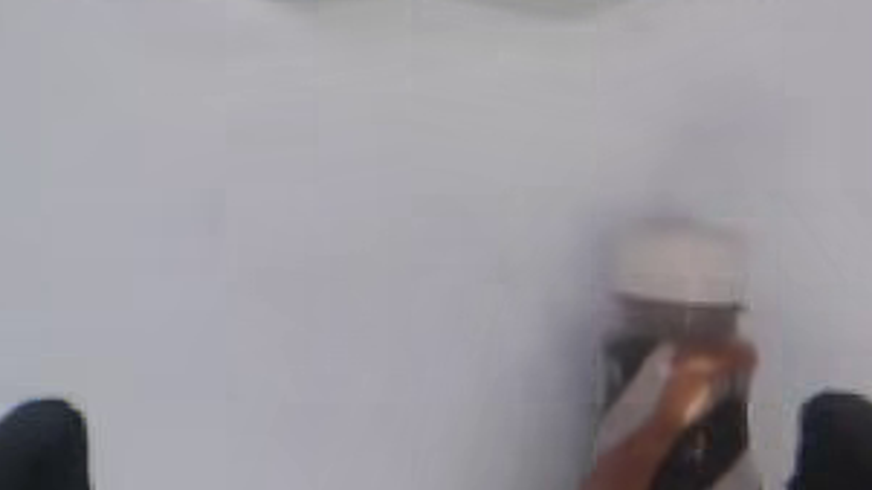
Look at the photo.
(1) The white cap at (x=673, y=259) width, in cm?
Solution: About 1.9 cm.
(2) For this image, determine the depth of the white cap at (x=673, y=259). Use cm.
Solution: I'd say 33.8 cm.
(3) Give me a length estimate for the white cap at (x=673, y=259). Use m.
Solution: Around 0.030 m long.
